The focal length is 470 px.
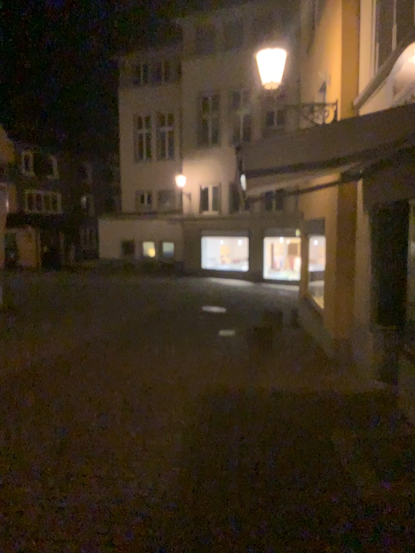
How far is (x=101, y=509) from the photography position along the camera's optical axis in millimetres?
2812

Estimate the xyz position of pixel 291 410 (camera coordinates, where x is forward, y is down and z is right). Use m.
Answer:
(4.65, 1.40, 0.85)

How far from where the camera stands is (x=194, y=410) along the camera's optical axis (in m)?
4.62

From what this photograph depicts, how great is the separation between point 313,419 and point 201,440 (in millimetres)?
1163

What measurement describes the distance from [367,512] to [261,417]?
5.80 feet

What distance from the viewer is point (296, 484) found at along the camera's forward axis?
10.5 ft

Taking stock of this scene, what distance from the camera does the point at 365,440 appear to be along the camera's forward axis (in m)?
3.86

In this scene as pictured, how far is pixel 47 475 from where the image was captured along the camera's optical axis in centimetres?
315

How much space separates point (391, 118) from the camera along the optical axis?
2.96 m

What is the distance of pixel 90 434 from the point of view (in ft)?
12.6

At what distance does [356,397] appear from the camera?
16.1 ft

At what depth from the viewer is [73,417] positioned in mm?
4188

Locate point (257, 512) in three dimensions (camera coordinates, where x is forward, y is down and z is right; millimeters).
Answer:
(2854, 1479, 310)

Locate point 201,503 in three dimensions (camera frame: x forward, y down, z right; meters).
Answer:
(2.96, 1.48, -0.04)

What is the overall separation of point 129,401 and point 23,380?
120 cm
